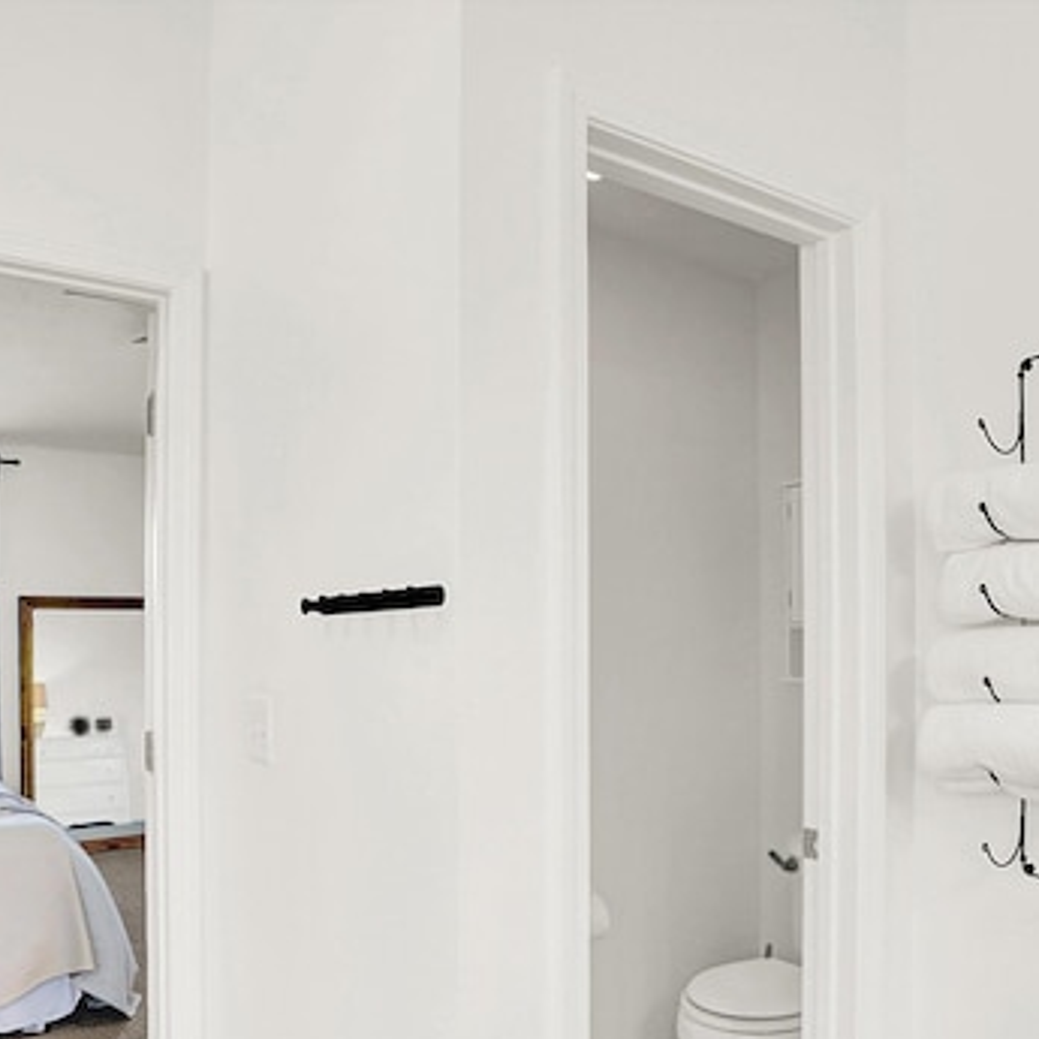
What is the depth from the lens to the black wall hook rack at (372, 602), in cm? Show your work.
Edge pixels: (299, 607), (445, 595)
Actual span parallel to the image plane ~ 20.5 cm
Span in pixels = sqrt((445 - 299)**2 + (607 - 595)**2) = 146 px
Focal length ~ 1060 px
Distance from the camera = focal length * actual span / span in pixels = 1060 * 20.5 / 146 = 148.8 cm
